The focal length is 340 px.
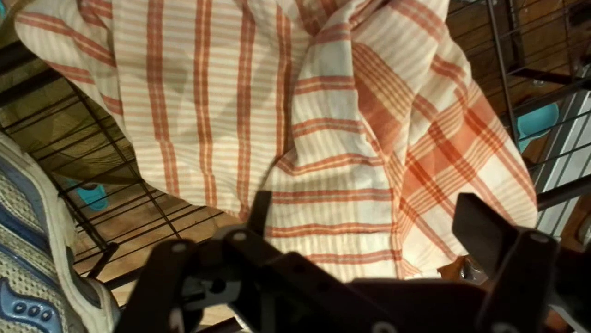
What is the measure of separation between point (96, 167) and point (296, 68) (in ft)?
1.298

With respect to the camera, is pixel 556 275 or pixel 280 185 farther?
pixel 280 185

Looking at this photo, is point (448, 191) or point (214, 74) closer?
point (214, 74)

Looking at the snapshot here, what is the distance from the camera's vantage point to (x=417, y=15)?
8.34 inches

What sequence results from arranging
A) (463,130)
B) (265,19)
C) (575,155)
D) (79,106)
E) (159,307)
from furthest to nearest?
(575,155)
(79,106)
(463,130)
(265,19)
(159,307)

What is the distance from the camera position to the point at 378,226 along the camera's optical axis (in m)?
0.245

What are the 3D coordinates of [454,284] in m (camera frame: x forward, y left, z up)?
(0.095, -0.044, -0.033)

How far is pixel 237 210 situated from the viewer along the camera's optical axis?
0.279m

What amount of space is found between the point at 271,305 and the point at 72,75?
21.7 centimetres

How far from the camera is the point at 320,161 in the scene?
23.5 cm

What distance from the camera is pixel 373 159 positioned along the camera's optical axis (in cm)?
22.8

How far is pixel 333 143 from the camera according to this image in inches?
9.01

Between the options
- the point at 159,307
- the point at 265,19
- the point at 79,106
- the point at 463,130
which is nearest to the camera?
the point at 159,307

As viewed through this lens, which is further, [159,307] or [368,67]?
[368,67]

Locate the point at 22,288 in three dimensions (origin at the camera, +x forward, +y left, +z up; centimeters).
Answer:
(23.0, 18.7, -8.2)

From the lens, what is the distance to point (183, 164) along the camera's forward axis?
0.834ft

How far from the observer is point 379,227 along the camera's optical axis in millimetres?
245

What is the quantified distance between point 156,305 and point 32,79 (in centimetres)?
42.9

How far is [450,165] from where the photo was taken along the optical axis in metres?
0.265

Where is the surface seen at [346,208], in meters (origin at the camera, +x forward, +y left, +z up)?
(0.243, -0.034, -0.029)

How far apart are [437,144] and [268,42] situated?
14.8 cm

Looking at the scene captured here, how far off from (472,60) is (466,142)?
42.3cm

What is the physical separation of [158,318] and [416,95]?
21.6 cm
